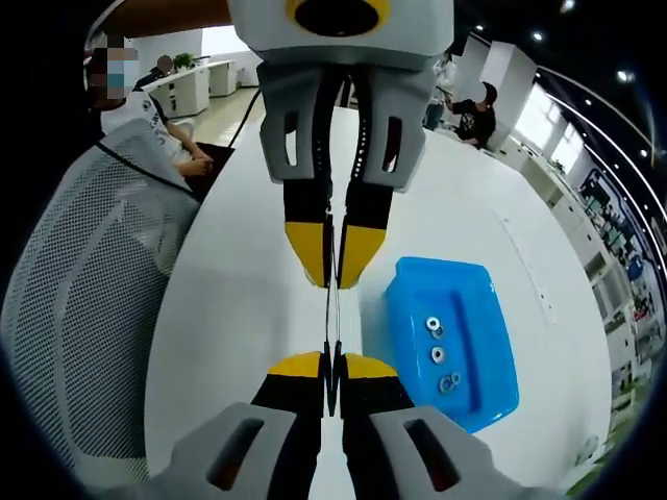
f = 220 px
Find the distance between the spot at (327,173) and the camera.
about 4.1 inches

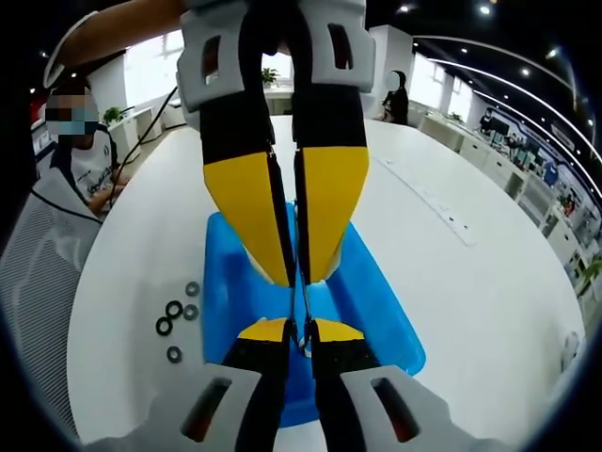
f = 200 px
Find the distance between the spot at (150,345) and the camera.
about 4.5 inches

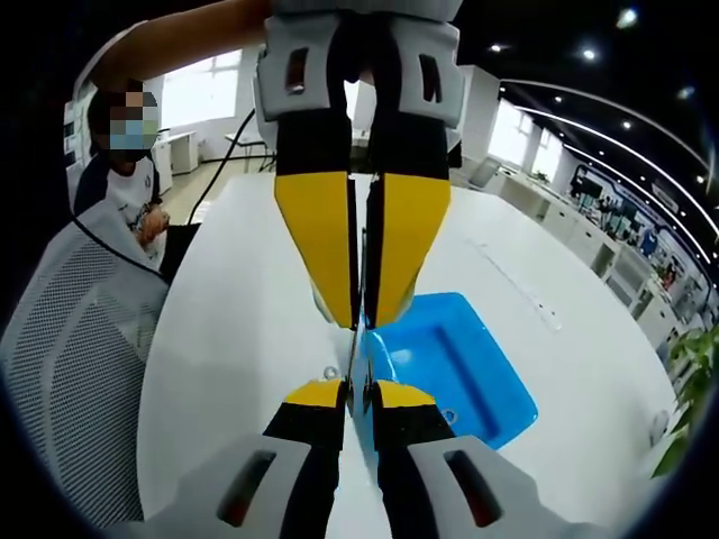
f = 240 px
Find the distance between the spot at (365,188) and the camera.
about 26.2 inches

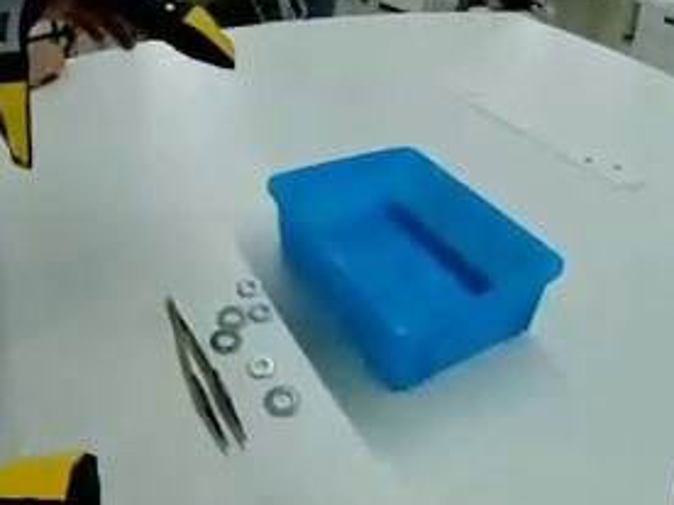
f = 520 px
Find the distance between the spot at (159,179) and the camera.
about 17.7 inches

